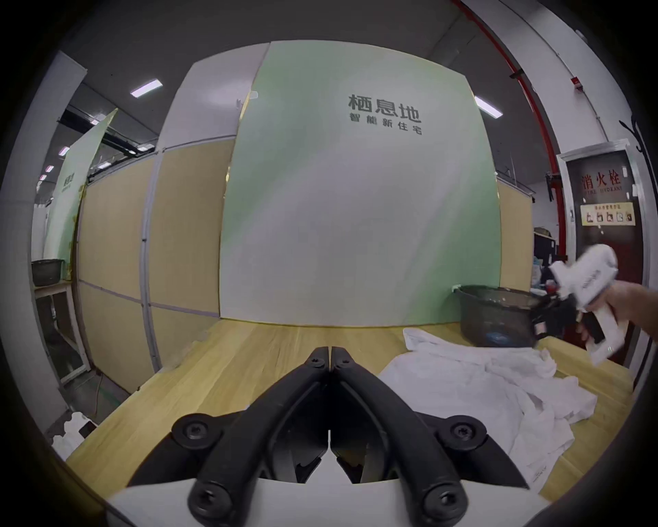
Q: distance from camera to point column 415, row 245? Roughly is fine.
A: ~627 mm.
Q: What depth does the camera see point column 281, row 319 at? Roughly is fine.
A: ~607 mm.
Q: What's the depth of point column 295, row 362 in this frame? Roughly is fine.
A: ~401 mm.
